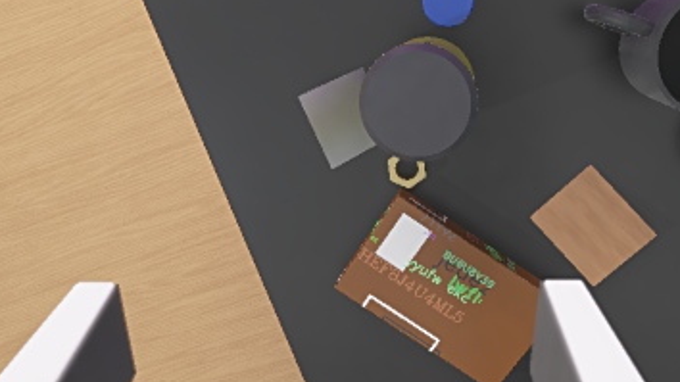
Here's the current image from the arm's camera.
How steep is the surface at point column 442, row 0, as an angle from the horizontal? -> approx. 0°
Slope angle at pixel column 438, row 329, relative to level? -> approx. 0°
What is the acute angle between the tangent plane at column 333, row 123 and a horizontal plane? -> approx. 46°
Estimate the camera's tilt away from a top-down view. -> approx. 17°
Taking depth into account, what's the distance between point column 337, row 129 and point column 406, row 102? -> approx. 11 cm
